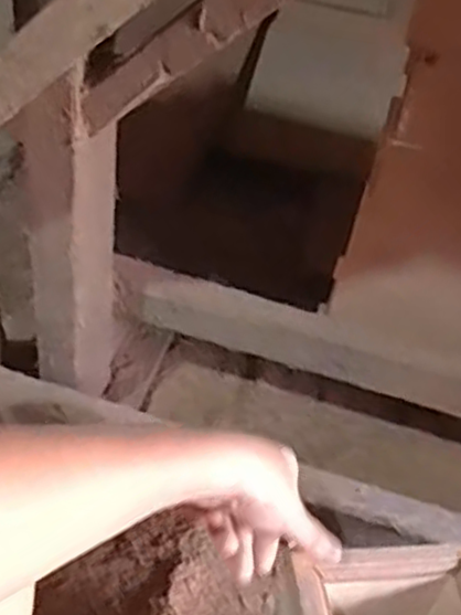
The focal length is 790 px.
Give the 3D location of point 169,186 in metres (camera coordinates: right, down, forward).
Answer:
(-0.083, -0.163, 1.070)

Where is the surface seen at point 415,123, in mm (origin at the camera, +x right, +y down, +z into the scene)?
(176, -175, 758)

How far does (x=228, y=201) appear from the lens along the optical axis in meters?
1.122

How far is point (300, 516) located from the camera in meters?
0.521

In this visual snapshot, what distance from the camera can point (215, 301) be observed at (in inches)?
32.63

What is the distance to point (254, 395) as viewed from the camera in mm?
1003

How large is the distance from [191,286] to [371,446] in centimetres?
31.6

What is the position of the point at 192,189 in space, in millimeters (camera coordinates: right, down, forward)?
(-52, -162, 1089)

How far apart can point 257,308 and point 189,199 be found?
0.313 meters

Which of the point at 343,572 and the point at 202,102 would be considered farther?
the point at 202,102

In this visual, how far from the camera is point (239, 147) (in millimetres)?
1079

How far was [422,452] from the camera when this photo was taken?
3.095ft

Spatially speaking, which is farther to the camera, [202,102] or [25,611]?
[202,102]

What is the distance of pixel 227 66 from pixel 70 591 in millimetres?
642

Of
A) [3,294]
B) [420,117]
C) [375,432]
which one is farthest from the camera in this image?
[3,294]

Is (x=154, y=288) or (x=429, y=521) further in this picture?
(x=154, y=288)

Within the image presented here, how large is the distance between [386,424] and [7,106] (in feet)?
2.024

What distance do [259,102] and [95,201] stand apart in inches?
16.42

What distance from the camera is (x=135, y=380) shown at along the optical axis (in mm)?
978

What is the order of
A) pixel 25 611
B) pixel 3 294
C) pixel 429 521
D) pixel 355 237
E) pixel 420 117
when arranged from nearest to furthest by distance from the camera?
pixel 25 611
pixel 429 521
pixel 420 117
pixel 355 237
pixel 3 294

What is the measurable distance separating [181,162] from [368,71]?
0.279 metres

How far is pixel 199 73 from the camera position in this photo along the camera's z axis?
3.209ft

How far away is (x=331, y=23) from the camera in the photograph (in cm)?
100.5
